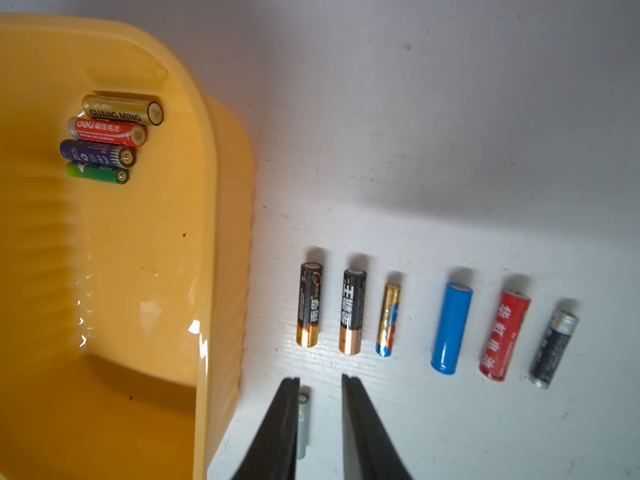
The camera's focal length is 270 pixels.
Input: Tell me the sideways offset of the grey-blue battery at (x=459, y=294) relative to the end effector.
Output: right: 7.8 cm
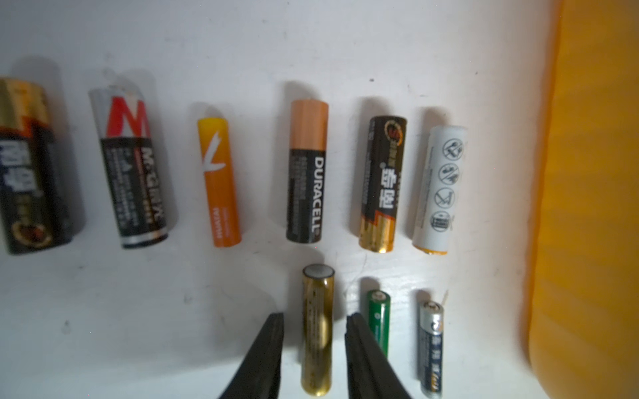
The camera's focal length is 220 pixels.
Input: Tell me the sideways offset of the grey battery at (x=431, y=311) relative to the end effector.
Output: right: 5.2 cm
